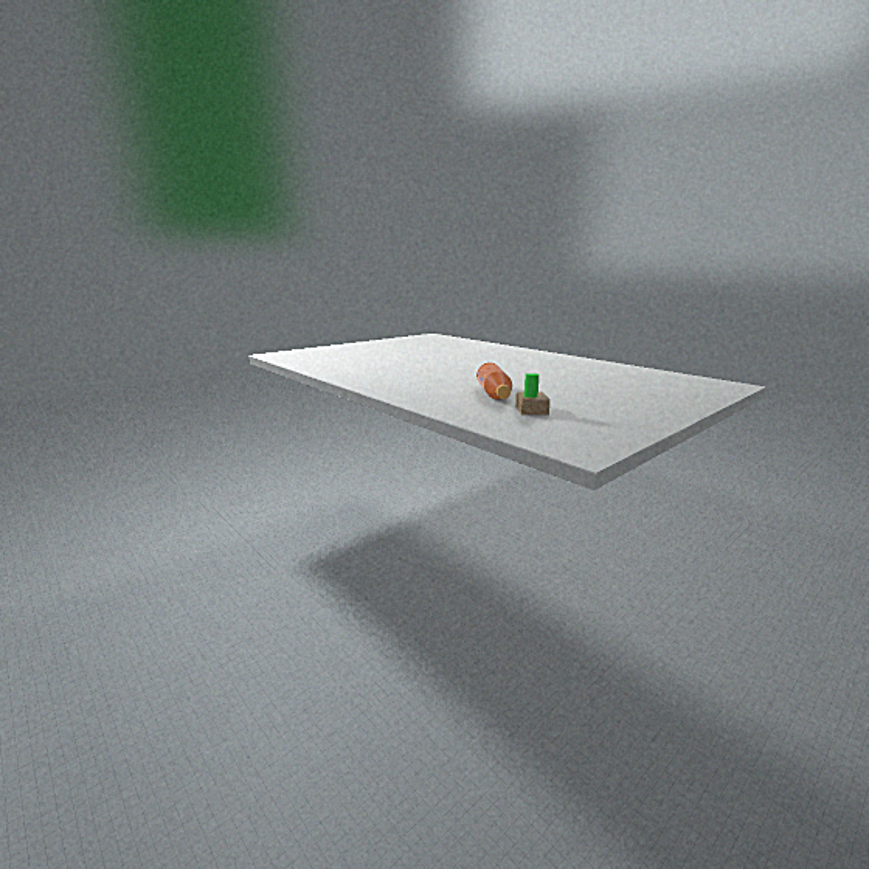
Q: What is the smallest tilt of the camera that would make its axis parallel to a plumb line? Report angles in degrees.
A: about 71°
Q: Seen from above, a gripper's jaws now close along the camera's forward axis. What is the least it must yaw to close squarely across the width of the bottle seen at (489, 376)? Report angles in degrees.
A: about 85°
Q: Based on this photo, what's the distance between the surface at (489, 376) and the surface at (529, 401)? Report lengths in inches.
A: about 5.6 inches
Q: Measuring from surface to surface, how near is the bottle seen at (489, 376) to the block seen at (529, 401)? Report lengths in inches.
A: about 0.5 inches
